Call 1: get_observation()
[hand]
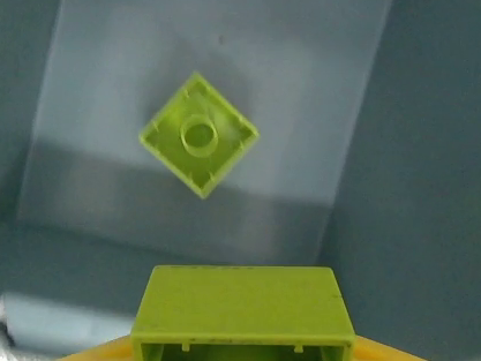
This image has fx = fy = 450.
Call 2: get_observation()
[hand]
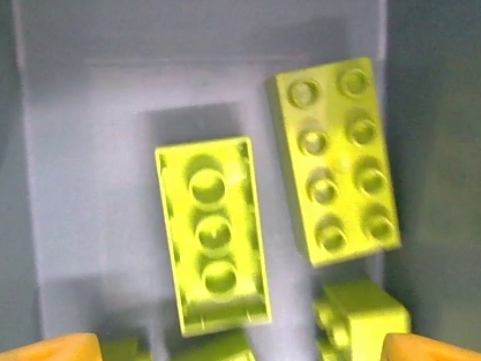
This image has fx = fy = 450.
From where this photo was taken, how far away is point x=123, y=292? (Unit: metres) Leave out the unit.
0.16
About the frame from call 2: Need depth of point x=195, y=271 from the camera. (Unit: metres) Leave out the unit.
0.16
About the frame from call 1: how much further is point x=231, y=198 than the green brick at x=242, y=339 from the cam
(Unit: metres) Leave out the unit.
0.14
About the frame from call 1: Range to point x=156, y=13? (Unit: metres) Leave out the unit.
0.18
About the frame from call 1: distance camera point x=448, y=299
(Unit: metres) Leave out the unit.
0.11
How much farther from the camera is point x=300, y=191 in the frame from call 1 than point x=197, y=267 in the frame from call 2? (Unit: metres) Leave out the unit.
0.04
